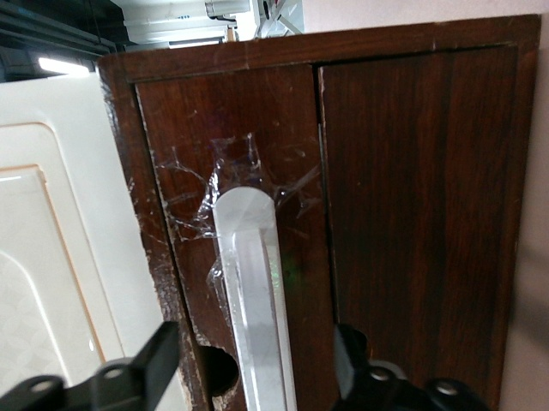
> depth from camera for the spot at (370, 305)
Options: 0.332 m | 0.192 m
0.192 m
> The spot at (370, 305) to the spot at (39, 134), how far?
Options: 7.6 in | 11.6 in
7.6 in
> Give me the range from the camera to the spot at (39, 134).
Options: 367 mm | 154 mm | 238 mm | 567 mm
154 mm
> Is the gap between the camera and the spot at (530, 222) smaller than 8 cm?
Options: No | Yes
No
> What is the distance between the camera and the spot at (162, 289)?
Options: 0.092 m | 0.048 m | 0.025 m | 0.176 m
0.176 m
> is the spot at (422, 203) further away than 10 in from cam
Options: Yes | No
No
